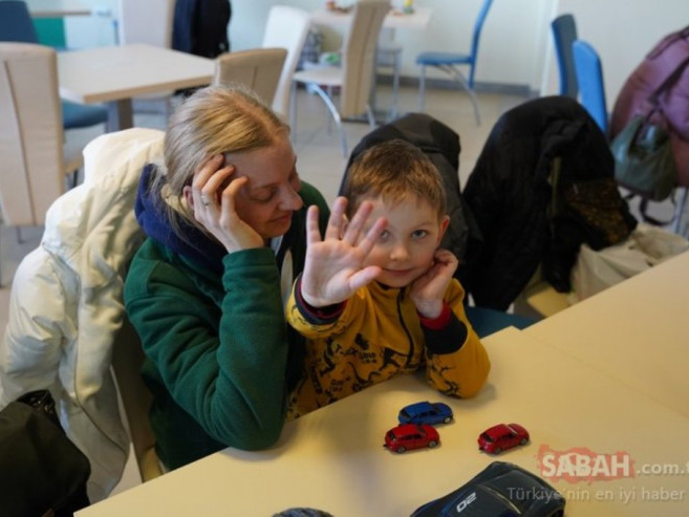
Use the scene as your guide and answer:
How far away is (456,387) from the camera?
1.10 metres

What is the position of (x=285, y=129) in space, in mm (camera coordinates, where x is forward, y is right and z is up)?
(1100, -91, 200)

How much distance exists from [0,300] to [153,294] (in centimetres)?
202

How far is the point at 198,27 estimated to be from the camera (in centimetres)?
466

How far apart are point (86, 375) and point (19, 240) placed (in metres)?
2.36

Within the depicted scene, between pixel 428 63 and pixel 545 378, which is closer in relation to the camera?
pixel 545 378

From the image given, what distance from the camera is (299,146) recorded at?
4.83 meters

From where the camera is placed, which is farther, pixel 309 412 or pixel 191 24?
pixel 191 24

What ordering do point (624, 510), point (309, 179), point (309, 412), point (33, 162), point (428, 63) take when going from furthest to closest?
point (428, 63) → point (309, 179) → point (33, 162) → point (309, 412) → point (624, 510)

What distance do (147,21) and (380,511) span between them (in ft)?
13.1

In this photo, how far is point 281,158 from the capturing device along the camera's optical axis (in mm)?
1066

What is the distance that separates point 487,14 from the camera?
5669mm

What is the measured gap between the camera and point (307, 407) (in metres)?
1.27

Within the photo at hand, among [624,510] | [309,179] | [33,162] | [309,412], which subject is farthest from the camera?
[309,179]

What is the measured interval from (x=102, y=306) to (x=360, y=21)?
3.39m

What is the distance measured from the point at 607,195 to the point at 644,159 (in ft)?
3.46

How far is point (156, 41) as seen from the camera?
4304 millimetres

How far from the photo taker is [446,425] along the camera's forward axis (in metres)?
1.05

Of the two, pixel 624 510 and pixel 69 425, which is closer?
pixel 624 510

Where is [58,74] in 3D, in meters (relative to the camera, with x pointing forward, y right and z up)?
(2.87, -1.16, 0.74)

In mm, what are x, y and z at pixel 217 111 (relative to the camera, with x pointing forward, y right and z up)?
(1055, -189, 218)

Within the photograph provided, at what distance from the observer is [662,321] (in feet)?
4.56

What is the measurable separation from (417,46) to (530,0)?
1032 mm
